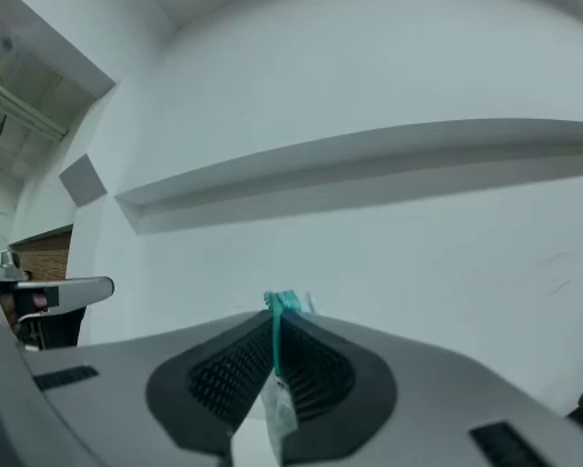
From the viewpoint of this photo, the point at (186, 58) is 0.87 metres away.
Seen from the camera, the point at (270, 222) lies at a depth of 0.67 metres.
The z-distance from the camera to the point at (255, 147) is 0.56 metres.
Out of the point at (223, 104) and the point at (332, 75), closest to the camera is the point at (332, 75).
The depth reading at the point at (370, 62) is 0.53 metres.
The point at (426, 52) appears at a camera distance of 0.48 metres.
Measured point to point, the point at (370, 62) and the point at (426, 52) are 0.23 metres apart.
